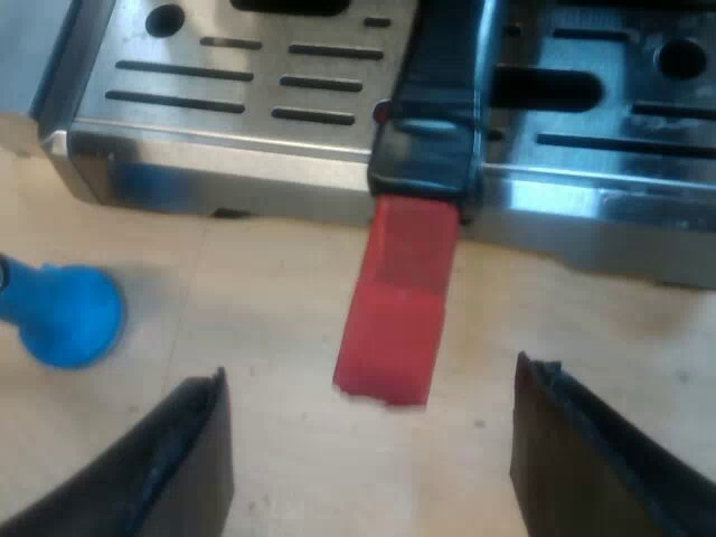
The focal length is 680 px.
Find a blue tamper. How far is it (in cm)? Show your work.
Pixel: (56, 313)
Edges: (53, 367), (66, 265)
Size in the image = √((66 - 53)² + (367 - 265)²) = 103 px
True size ≈ 4.8 cm
Depth = focal length × true size / size in the image = 680 × 4.8 / 103 = 31.7 cm
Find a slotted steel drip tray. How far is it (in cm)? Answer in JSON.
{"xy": [224, 84], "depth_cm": 29.6}
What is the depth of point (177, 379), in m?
0.319
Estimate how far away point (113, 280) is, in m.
0.341
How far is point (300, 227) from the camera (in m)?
0.333
